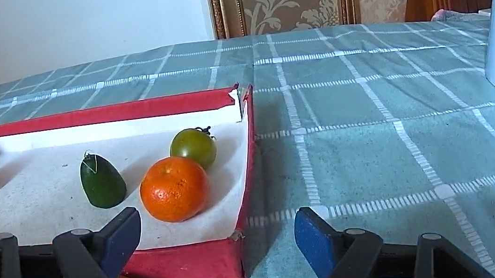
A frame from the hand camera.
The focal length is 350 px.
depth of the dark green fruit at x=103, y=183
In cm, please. 24.1 centimetres.
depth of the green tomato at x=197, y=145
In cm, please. 25.2 centimetres.
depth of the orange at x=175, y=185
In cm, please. 20.9 centimetres.
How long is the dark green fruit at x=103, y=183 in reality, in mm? 43 millimetres.
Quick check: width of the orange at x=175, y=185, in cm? 4.4 centimetres.
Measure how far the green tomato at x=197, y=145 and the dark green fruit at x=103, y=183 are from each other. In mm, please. 73 millimetres.
